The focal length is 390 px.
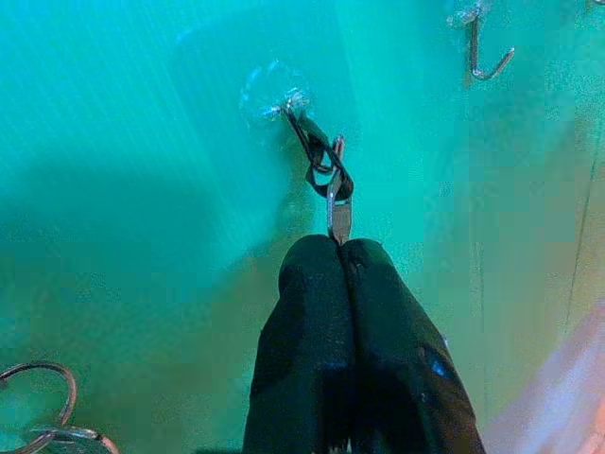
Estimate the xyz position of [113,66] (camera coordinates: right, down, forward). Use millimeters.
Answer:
(-41, -34, 82)

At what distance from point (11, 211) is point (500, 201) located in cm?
19.8

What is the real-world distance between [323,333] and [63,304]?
70 millimetres

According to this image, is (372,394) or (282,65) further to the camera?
(282,65)

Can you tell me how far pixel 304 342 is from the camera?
0.061m

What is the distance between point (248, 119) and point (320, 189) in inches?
1.12

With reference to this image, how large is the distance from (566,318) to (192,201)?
1.187 ft

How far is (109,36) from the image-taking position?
80mm

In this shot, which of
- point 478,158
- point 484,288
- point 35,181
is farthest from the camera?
point 484,288

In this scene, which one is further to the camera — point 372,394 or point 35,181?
point 35,181

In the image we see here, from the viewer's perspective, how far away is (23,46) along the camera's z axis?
0.240ft

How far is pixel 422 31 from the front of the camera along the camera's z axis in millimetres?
123

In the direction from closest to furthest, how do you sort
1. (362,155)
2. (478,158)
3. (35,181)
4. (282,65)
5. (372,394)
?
(372,394) < (35,181) < (282,65) < (362,155) < (478,158)

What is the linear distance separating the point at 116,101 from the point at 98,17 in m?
0.016

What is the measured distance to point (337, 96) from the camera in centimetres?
11.5

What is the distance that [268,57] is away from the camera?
10.0cm

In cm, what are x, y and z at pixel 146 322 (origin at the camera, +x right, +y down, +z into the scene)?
(-4.5, 2.7, 10.8)

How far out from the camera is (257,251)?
0.392 feet

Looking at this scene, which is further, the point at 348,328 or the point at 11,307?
the point at 11,307

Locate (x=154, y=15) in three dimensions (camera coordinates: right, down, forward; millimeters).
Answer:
(-33, -45, 83)

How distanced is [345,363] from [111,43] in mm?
79

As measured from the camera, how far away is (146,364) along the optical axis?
11.2cm

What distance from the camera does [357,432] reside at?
0.064 m
